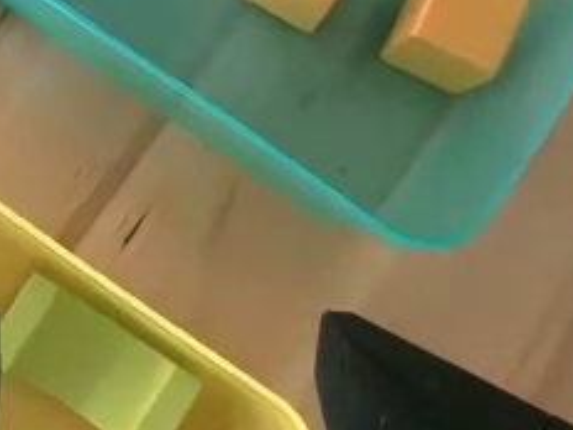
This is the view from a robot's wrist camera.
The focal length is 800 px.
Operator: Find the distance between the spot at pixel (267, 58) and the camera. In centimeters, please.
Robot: Roughly 27.6 cm
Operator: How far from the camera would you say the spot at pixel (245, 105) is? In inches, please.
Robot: Roughly 10.8 in
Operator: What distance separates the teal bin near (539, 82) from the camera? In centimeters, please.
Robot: Roughly 24.9 cm
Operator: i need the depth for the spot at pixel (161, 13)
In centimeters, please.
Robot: Roughly 27.0 cm
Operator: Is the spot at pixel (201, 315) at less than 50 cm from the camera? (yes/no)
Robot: Yes
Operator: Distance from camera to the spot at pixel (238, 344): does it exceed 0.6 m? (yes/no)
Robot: No
